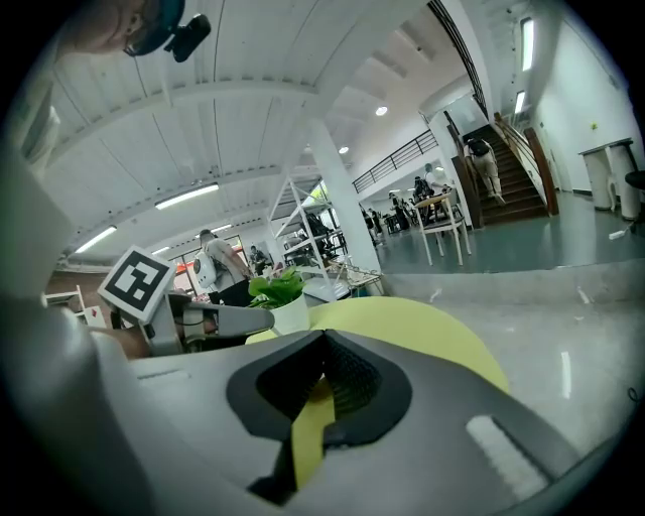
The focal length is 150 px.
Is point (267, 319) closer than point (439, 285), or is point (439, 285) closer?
point (267, 319)

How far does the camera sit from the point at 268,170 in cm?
286.7

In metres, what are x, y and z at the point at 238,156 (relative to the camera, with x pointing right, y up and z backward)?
(-1.492, 1.731, -2.164)

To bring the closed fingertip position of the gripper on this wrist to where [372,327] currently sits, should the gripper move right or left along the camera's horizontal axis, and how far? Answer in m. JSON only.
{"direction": "right", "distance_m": 0.110}

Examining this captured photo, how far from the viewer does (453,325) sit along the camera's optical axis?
0.201 meters

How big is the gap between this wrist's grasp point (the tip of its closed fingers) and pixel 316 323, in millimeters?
324

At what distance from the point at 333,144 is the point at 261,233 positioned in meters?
3.842

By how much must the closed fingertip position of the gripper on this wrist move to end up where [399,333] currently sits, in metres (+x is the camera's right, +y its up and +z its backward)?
(0.147, -0.090, -0.142)

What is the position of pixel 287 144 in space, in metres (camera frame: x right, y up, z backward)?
(-0.665, 2.034, -2.372)

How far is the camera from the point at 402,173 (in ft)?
16.964

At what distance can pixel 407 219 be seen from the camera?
16.694 feet

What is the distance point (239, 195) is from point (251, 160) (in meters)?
1.441

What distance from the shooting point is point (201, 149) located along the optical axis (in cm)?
159.5

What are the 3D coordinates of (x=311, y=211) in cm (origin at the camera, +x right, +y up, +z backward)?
(-17.7, 64.5, -211.9)

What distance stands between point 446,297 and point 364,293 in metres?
0.991

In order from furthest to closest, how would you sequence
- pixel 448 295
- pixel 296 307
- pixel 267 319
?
pixel 448 295
pixel 296 307
pixel 267 319

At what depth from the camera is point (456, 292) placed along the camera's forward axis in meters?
1.057

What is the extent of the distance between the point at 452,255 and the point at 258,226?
5.052 m

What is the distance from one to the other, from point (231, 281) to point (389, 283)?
1.909 meters

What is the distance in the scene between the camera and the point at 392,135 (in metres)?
4.815

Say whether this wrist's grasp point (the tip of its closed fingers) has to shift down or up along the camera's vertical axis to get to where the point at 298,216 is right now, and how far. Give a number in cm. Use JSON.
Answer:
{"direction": "up", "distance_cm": 63.0}

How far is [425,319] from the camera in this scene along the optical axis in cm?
24.8

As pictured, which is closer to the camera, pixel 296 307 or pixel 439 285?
pixel 296 307

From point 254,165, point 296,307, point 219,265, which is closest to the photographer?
point 296,307

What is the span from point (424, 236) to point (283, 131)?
100.64 inches

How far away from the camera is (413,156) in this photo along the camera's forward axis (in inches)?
181.50
